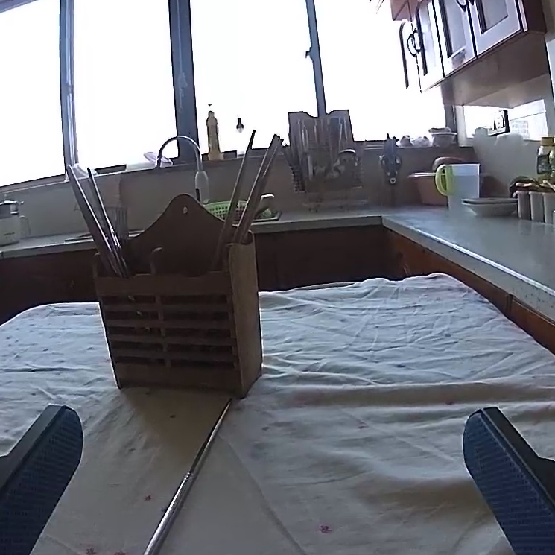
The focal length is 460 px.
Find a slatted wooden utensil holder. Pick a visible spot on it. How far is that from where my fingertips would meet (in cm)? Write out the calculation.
Where the fingertips would meet: at (273, 401), depth ≈ 12.9 cm
Slatted wooden utensil holder: at (179, 330), depth ≈ 41.2 cm
Forward = object depth - fingertip depth = 41.2 - 12.9 = 28.3 cm
Right of the fingertips ≈ -8.3 cm
Down from the fingertips ≈ 1.4 cm
Distance = sqrt(forward^2 + right^2 + down^2) = sqrt(28.3^2 + (-8.3)^2 + 1.4^2) = 29.5 cm
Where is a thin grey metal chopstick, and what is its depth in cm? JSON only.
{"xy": [187, 481], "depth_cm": 28.2}
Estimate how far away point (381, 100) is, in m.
2.09
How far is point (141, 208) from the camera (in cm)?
203.9
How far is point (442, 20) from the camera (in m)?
1.30
